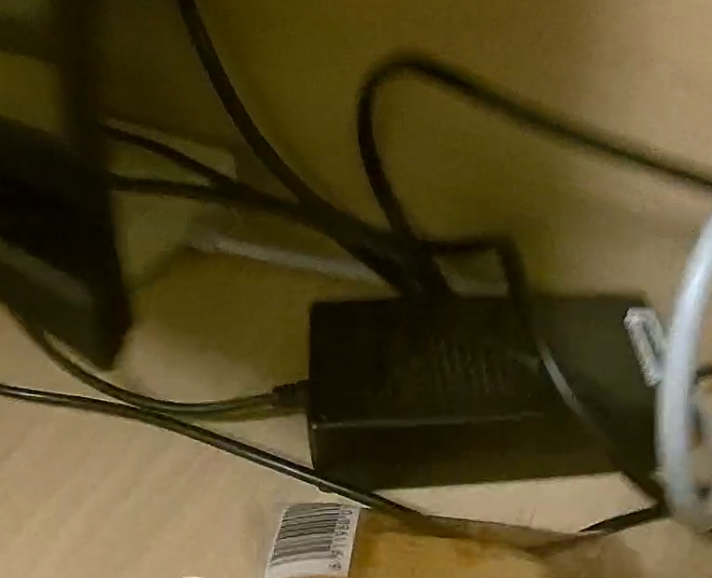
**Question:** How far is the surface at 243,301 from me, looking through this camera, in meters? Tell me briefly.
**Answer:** The surface at 243,301 lies at roughly 0.240 meters from the camera.

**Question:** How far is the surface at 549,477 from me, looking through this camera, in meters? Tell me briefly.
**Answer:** The surface at 549,477 lies at roughly 0.185 meters from the camera.

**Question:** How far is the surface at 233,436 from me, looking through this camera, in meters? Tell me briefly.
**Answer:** The surface at 233,436 lies at roughly 0.197 meters from the camera.

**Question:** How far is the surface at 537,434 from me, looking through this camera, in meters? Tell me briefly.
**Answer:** The surface at 537,434 lies at roughly 0.180 meters from the camera.

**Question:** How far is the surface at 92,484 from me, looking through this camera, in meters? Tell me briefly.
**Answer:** The surface at 92,484 lies at roughly 0.180 meters from the camera.

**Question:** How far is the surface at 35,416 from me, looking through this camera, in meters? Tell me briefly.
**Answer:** The surface at 35,416 lies at roughly 0.201 meters from the camera.

